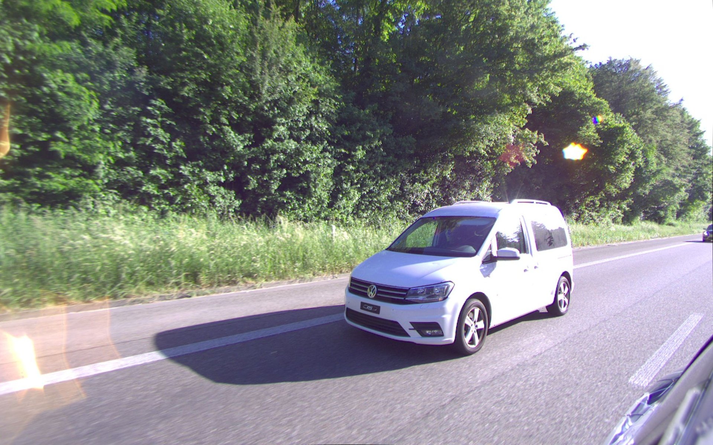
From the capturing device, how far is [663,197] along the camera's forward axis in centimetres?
4759

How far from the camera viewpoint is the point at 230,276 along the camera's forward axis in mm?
7904

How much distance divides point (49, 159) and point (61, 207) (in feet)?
4.03

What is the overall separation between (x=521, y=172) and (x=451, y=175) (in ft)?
26.2

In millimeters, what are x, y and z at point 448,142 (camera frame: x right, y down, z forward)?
(5288, -3983, 20078)

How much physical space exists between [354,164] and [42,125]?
953 centimetres

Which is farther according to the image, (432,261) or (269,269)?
(269,269)

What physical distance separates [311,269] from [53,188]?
637 centimetres

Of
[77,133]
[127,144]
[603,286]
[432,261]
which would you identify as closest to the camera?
[432,261]

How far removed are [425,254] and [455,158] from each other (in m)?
16.2

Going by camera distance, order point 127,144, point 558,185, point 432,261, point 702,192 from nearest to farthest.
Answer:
1. point 432,261
2. point 127,144
3. point 558,185
4. point 702,192

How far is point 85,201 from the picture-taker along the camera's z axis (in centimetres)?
907

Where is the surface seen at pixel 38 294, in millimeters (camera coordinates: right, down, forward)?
(-4986, 1170, 5873)

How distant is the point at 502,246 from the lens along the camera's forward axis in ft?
15.5

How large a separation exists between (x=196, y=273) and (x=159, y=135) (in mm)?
5570

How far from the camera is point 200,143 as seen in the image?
1138cm

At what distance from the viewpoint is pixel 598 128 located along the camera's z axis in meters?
28.5

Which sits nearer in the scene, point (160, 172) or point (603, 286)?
point (603, 286)

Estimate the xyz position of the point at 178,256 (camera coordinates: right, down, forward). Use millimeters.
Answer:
(-3464, 735, 7346)

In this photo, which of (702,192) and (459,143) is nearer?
(459,143)

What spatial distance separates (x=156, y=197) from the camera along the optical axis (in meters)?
10.5

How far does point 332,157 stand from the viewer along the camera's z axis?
14207mm

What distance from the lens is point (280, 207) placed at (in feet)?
41.9
